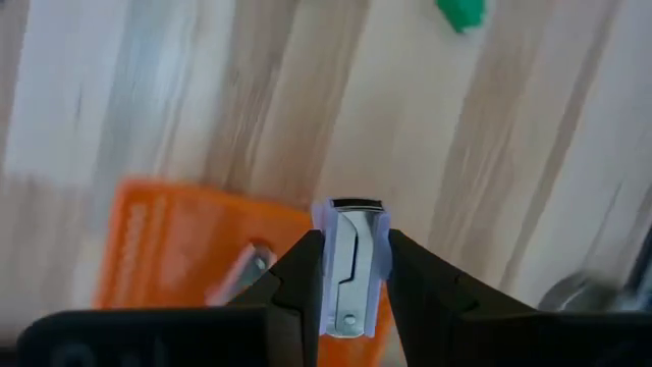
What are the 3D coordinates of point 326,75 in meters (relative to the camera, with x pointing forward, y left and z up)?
(0.211, 0.001, 0.071)

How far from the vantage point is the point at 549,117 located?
0.845 feet

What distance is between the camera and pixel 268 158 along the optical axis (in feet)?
0.698

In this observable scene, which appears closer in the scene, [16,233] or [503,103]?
[16,233]

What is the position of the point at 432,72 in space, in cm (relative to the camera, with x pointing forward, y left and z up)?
(22.8, -7.2, 7.9)

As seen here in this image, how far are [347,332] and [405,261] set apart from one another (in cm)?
3.4

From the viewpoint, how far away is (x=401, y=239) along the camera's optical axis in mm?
98

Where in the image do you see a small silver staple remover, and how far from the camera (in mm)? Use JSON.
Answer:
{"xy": [347, 267], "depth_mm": 98}

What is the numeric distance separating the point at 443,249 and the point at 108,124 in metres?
0.242

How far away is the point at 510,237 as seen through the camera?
271mm

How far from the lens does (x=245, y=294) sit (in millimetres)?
65

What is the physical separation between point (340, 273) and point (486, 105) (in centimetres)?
20.2

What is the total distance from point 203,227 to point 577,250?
0.314m

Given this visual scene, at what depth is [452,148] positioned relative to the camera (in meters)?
0.243

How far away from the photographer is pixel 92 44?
0.179m

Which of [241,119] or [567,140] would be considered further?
[567,140]

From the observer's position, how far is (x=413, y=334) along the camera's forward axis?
81 millimetres
